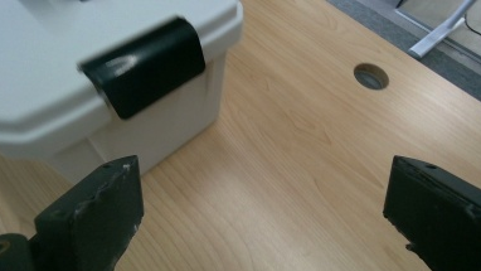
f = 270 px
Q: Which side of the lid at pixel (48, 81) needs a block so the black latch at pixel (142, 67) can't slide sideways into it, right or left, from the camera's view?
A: right
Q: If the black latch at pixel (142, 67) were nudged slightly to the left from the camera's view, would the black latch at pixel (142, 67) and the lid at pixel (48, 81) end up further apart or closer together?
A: closer together
